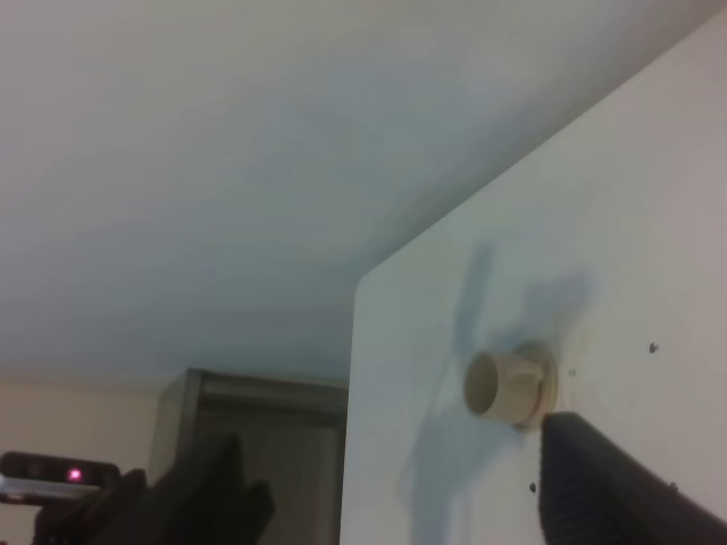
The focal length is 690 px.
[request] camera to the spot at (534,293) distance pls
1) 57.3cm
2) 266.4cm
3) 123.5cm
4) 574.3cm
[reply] 1)
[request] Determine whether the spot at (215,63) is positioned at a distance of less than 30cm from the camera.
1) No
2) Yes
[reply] 1)
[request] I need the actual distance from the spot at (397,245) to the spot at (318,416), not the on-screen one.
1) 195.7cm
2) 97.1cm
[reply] 2)
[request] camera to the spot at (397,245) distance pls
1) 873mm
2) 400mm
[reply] 1)
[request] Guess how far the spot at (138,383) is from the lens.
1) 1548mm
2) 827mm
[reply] 1)
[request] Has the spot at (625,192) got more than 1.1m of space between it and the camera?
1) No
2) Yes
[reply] 1)
